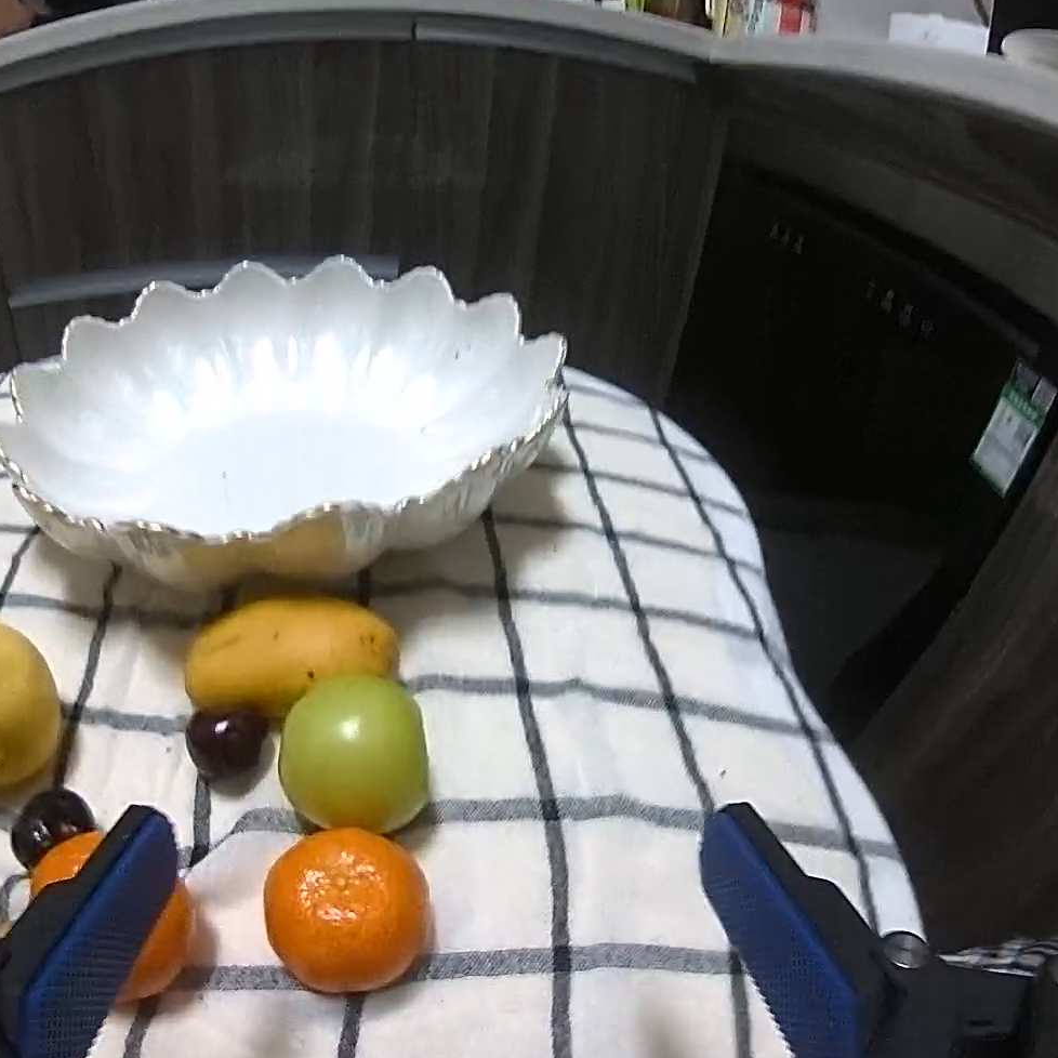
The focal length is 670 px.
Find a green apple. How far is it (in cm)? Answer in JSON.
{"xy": [352, 759], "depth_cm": 18.2}
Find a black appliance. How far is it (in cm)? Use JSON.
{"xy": [887, 344], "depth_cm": 42.8}
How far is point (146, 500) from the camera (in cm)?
31.0
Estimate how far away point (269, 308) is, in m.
0.396
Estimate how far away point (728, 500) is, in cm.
35.6
